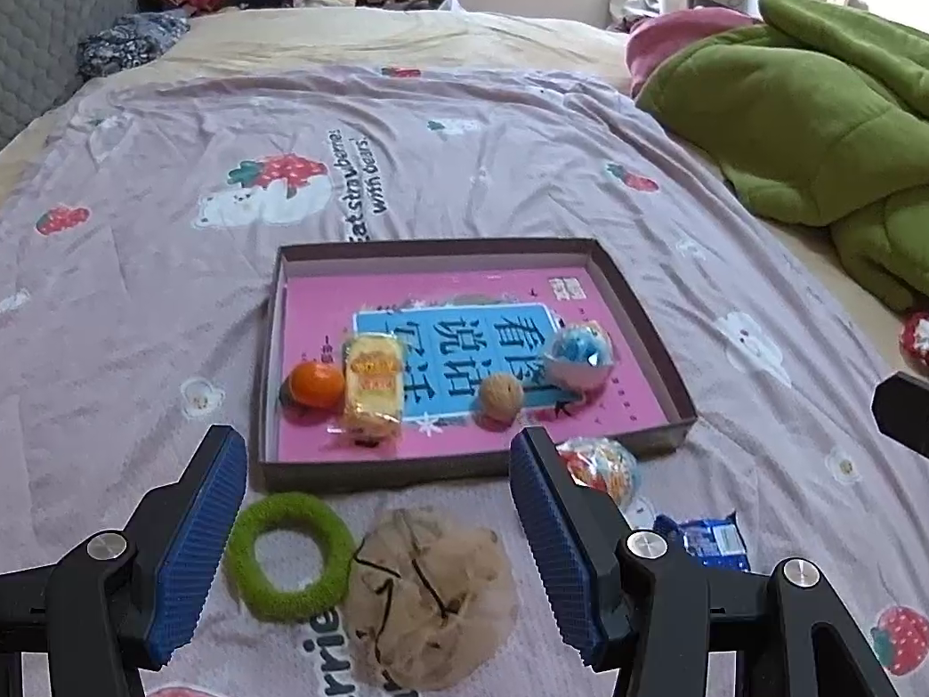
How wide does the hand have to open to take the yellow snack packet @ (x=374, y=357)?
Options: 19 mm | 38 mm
38 mm
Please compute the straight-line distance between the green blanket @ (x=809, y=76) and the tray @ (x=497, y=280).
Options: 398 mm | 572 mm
572 mm
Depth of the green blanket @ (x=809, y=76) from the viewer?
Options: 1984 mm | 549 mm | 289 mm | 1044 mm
549 mm
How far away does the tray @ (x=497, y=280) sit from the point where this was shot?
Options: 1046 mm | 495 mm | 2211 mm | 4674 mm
495 mm
